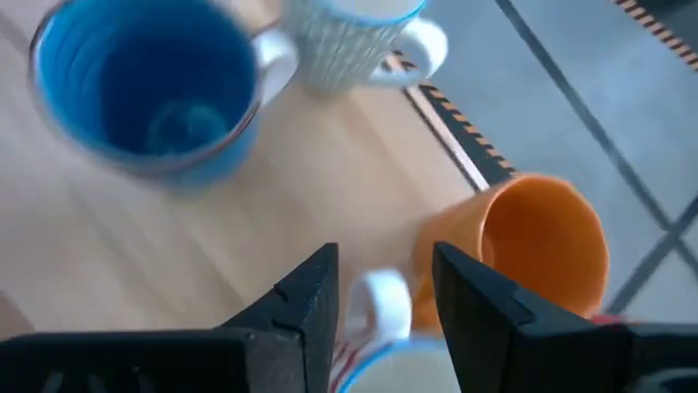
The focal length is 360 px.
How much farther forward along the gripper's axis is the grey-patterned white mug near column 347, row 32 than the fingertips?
10.8 centimeters
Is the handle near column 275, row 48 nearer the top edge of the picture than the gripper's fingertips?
yes
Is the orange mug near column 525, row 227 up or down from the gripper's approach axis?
down
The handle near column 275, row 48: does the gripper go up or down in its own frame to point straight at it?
up
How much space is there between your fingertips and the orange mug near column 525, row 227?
16.3 centimeters
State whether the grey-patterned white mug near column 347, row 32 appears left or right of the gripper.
left
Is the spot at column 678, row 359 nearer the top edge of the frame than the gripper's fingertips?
no
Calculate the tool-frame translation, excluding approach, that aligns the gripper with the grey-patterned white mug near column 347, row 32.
1.5 centimeters to the left, 7.2 centimeters up
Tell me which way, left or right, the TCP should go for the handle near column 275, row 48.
left
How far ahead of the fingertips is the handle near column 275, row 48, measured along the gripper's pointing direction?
10.8 centimeters
